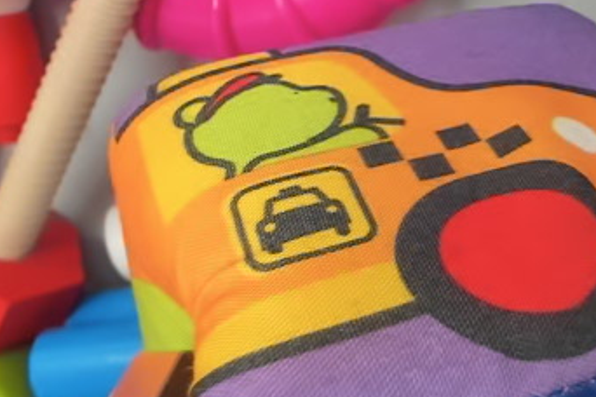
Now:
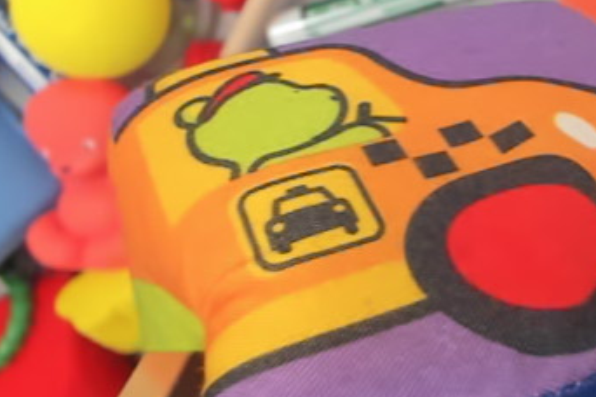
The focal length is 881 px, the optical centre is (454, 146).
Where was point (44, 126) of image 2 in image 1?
out of view
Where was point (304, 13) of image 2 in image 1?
hidden
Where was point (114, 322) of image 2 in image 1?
out of view
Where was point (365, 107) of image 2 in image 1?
moved
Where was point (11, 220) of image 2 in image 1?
out of view
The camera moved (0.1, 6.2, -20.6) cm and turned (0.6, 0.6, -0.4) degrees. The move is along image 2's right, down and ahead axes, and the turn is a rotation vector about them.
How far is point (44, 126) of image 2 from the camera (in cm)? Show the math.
Match in image 1: out of view, so can't triangulate
Depth by eye ≈ 38.1 cm
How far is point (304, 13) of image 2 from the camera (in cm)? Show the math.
Match in image 1: hidden, so can't triangulate
Depth by eye ≈ 40.1 cm
